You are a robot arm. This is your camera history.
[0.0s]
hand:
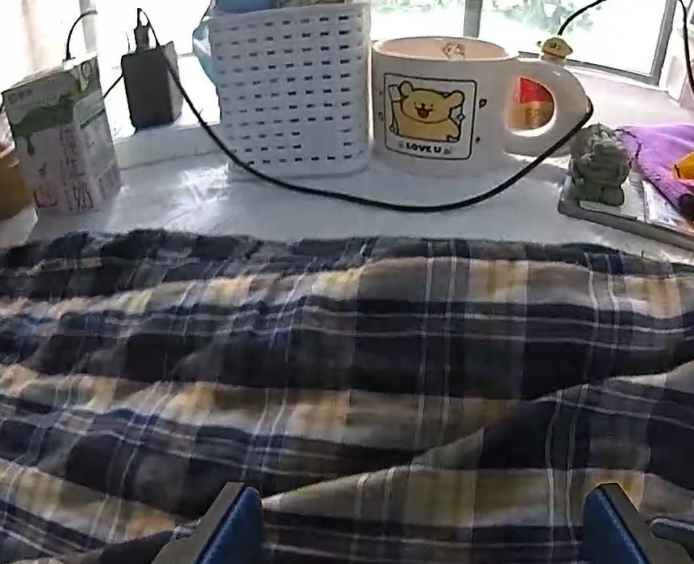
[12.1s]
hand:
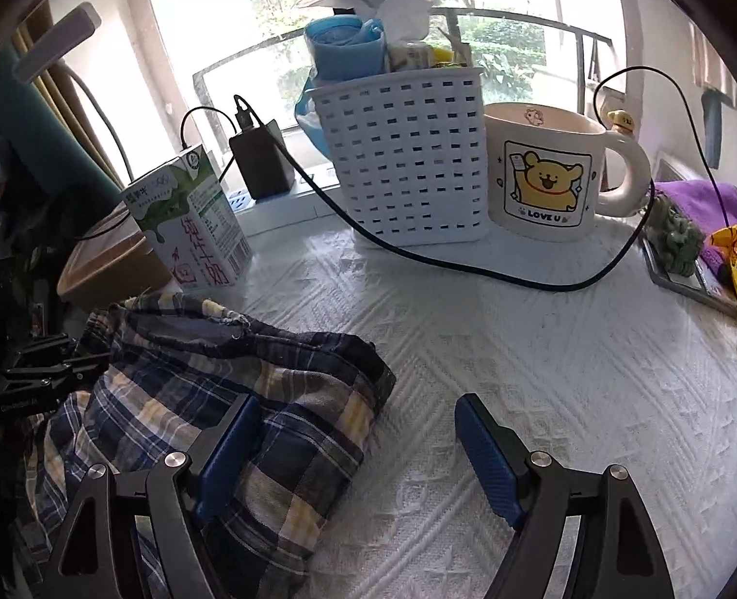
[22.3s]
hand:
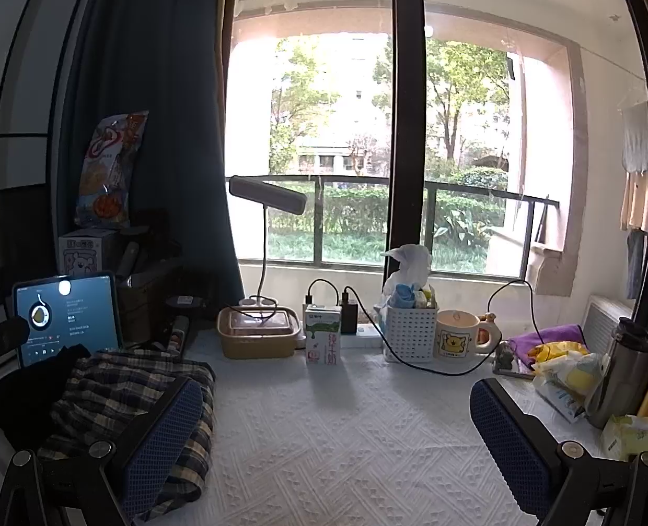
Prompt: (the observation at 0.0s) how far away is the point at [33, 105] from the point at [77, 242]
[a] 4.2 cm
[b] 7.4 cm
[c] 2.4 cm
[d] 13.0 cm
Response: d

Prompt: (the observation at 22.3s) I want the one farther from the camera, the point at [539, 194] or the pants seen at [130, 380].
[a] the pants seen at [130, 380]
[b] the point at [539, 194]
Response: b

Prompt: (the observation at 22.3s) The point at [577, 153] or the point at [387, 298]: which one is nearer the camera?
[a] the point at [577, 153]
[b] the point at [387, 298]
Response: b

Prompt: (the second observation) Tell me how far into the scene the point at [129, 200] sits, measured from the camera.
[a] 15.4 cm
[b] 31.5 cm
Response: a

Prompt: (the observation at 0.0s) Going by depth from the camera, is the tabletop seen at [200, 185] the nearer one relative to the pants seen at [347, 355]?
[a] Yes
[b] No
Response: b

